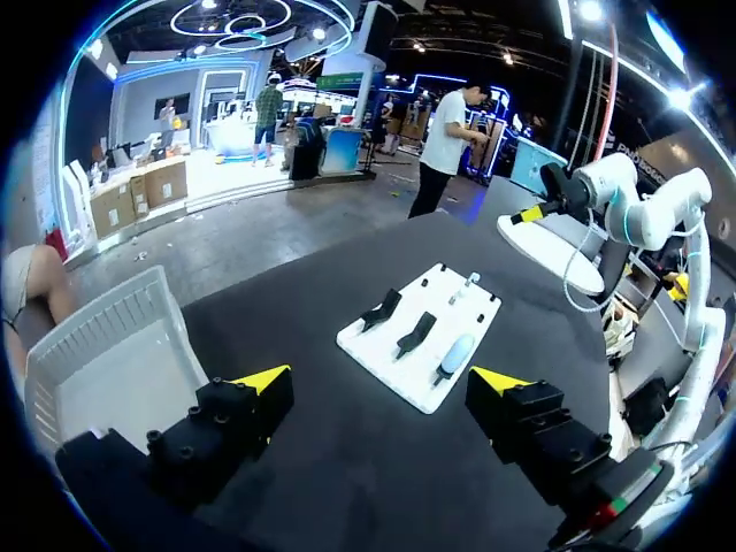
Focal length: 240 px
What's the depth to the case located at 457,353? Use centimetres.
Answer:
Somewhere near 25.4 centimetres.
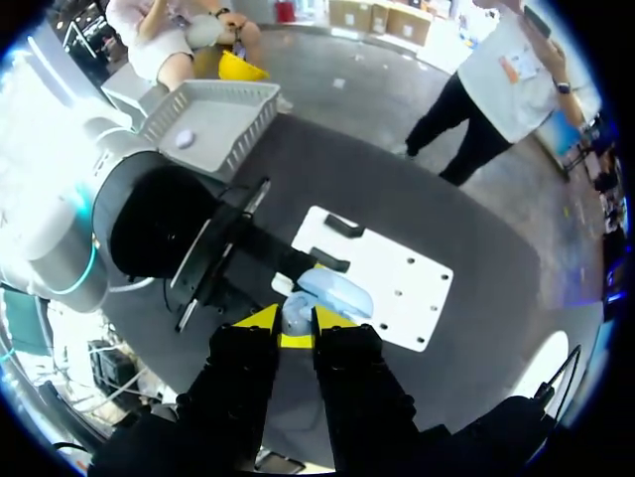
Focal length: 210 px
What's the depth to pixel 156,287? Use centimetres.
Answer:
Somewhere near 34.4 centimetres.
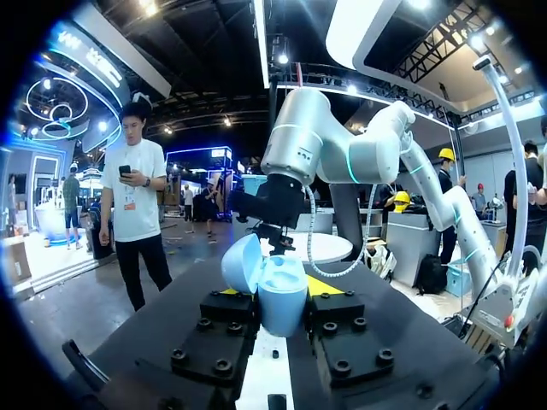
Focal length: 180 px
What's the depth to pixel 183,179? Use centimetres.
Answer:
Somewhere near 600.1 centimetres.
